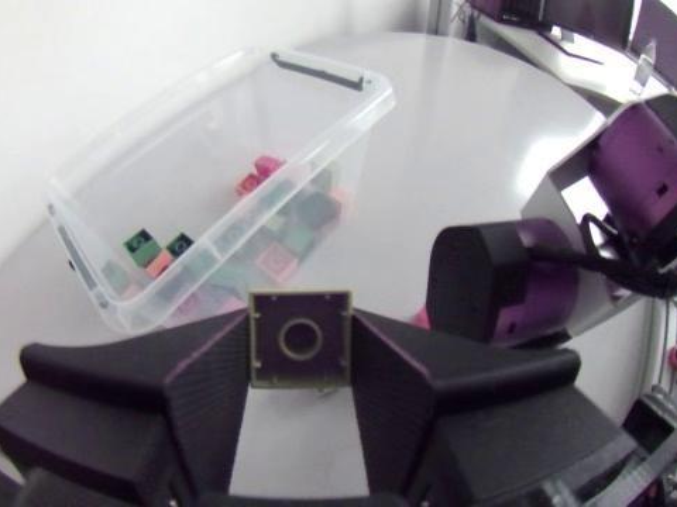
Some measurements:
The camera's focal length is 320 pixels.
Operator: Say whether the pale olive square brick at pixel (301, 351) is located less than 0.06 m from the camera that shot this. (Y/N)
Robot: N
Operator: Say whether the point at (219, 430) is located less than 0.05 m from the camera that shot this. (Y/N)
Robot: N
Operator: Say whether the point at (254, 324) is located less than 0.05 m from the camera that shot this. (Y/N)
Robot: N
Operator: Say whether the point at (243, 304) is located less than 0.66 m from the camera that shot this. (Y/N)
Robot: Y
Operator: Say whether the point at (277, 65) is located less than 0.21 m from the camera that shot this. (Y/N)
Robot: N
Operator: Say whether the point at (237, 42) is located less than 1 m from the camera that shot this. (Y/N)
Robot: Y
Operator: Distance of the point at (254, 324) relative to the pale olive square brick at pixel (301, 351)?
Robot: 0.017 m
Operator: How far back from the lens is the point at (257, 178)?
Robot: 0.396 m
